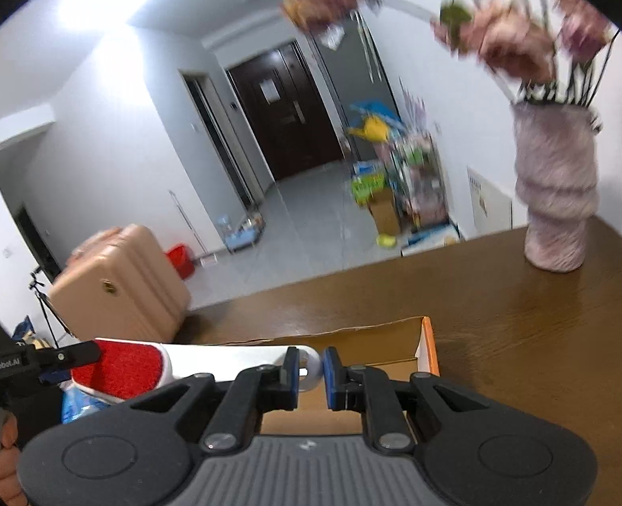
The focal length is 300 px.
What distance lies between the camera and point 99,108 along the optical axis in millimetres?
2107

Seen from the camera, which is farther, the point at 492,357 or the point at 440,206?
the point at 440,206

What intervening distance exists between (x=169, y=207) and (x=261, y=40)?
291.6cm

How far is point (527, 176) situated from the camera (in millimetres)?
295

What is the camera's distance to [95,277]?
417 mm

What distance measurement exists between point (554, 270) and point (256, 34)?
4.680 m

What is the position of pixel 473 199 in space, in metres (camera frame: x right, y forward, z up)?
(0.746, 1.205, 0.261)

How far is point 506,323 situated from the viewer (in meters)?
0.300

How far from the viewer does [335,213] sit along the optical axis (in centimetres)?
277.7

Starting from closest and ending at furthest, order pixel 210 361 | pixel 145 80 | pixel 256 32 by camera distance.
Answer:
1. pixel 210 361
2. pixel 145 80
3. pixel 256 32

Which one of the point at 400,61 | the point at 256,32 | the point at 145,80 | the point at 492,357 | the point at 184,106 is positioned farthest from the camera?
the point at 256,32

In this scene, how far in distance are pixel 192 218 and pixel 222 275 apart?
0.668 m

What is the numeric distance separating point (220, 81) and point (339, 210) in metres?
2.785

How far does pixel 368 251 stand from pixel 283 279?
0.629 m

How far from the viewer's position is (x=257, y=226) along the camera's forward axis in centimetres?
300.2

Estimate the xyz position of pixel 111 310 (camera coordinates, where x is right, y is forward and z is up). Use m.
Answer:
(-0.370, 0.453, -0.097)

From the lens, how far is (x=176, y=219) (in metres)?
2.704

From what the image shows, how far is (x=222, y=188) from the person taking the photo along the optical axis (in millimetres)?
3107

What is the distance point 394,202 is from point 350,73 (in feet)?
4.519

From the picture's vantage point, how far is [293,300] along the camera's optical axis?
1.658 ft

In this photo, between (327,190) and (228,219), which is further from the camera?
(327,190)

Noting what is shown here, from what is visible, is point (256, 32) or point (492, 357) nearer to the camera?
point (492, 357)

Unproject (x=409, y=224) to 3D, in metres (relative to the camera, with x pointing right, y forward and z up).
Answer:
(0.708, 2.066, 0.216)
